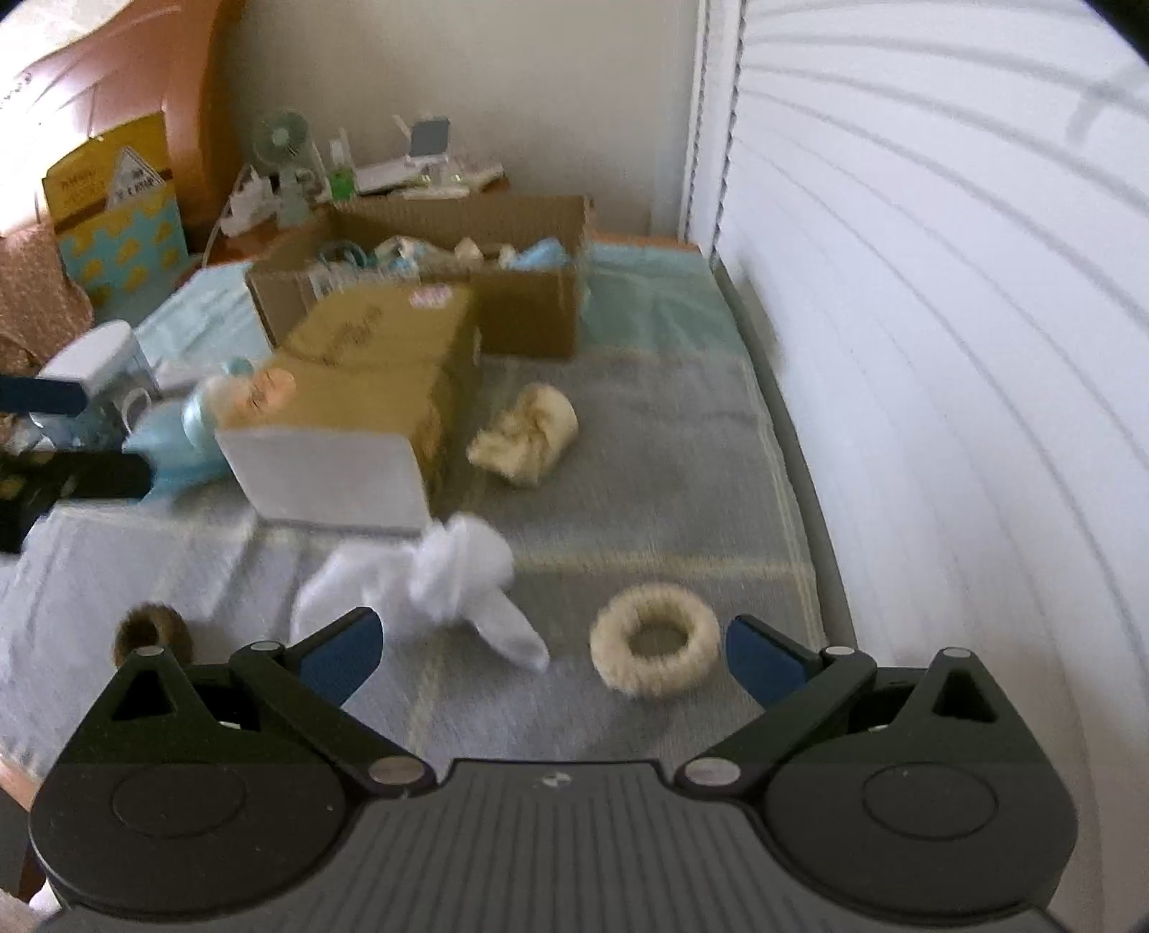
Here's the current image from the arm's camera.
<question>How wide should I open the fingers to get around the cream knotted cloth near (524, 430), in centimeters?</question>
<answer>Approximately 3.8 centimetres.</answer>
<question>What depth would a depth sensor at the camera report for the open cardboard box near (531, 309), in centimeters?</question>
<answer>Approximately 29.6 centimetres.</answer>
